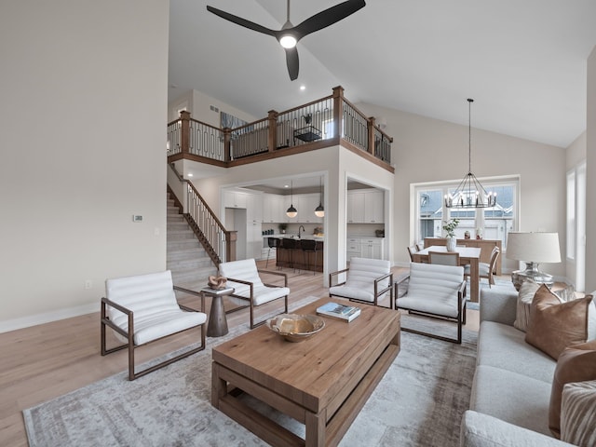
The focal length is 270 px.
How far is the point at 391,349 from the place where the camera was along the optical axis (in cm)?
259

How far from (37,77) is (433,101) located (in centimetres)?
687

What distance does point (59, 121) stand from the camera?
3.65 m

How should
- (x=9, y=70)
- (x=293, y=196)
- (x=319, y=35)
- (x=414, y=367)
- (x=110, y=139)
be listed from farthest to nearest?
1. (x=293, y=196)
2. (x=319, y=35)
3. (x=110, y=139)
4. (x=9, y=70)
5. (x=414, y=367)

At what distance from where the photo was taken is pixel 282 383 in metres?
1.52

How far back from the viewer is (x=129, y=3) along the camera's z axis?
14.1 ft

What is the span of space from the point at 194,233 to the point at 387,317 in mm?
5124

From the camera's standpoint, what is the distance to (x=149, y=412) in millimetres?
1880

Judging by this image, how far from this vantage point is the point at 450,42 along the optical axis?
362 cm

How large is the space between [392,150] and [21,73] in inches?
308

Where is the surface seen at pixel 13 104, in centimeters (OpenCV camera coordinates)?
(-345, -144, 333)

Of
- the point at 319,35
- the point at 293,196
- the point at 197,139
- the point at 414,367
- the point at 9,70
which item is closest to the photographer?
the point at 414,367

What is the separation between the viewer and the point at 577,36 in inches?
106

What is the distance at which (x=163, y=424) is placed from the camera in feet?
5.81

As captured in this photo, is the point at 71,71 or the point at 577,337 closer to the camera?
the point at 577,337

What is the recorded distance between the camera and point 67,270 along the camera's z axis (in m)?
3.75

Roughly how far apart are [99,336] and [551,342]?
13.7 feet

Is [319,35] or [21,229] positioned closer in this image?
[21,229]

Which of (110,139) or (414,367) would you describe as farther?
(110,139)

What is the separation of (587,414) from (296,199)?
922cm

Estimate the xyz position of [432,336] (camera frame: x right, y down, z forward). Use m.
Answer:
(1.50, 1.26, 3.06)

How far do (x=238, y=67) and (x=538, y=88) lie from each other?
6313 millimetres

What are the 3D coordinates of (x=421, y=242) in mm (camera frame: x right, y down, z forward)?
(3603, 557, 8016)
